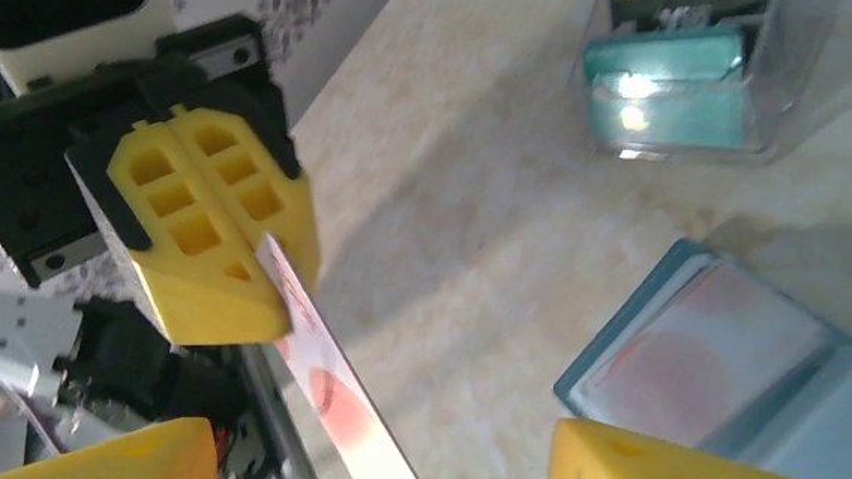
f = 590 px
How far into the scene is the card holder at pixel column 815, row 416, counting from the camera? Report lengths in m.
0.221

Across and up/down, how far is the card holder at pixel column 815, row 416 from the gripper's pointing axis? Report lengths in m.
0.165 to the right, then 0.089 down

